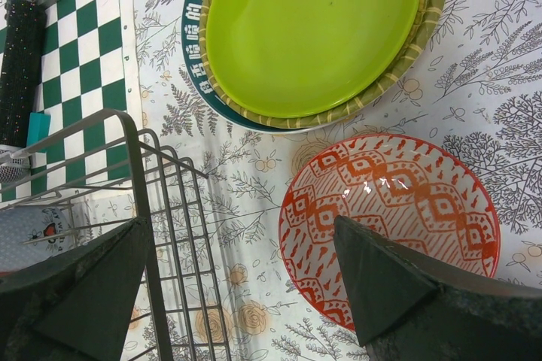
Need the left-right offset of the red-patterned bowl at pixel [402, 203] wrt the fingertips.
Options: 11 centimeters to the left | 11 centimeters to the right
11 centimeters to the right

Quick one: depth of the red-patterned bowl?
Options: 22 centimeters | 7 centimeters | 12 centimeters
22 centimeters

Work out how far the gripper fingertips are from the lime-green plate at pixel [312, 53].
Options: 14 centimeters | 24 centimeters
14 centimeters

